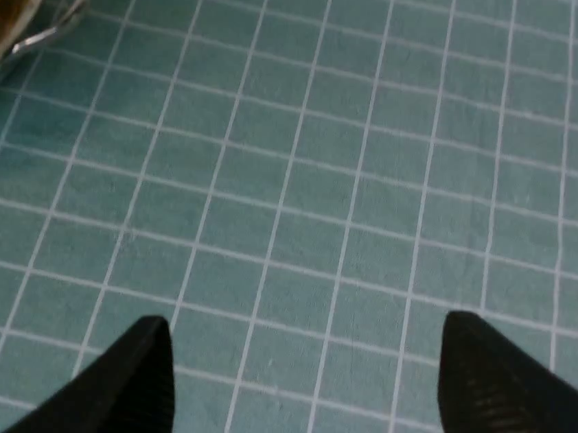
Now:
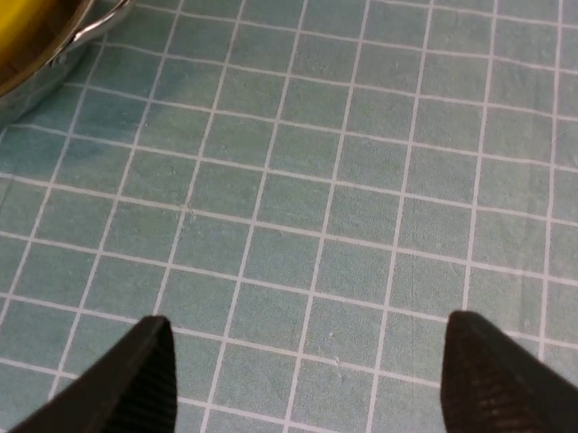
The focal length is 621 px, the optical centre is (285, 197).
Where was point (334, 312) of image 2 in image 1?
[275, 340]
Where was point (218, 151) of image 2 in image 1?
[162, 170]
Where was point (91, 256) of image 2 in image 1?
[20, 274]
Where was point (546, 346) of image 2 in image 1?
hidden
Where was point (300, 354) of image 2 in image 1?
[238, 382]
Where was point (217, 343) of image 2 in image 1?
hidden
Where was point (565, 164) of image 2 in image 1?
[506, 202]
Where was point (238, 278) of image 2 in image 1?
[177, 303]
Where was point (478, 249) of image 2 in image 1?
[419, 282]
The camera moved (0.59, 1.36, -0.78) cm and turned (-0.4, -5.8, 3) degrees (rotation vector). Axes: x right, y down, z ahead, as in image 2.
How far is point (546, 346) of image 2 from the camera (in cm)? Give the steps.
Same point in image 1: hidden, so can't triangulate
Estimated depth ~ 38.7 cm
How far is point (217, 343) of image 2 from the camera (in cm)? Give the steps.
Same point in image 1: hidden, so can't triangulate
Estimated depth ~ 39.5 cm
